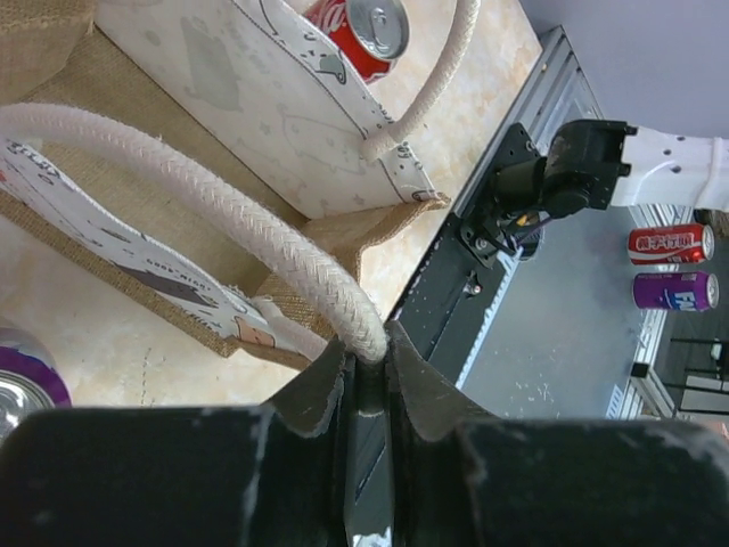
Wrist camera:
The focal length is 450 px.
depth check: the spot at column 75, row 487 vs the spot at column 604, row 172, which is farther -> The spot at column 604, row 172 lies farther out.
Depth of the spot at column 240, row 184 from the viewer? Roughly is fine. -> Depth: 348 millimeters.
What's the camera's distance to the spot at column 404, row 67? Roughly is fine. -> Roughly 466 millimeters.
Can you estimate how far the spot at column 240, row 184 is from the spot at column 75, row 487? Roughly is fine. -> Estimated: 338 millimeters.
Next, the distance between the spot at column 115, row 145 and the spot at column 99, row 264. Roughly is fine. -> Estimated: 218 millimeters.
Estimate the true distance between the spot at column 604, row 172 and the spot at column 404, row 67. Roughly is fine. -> Straight line: 226 millimeters.
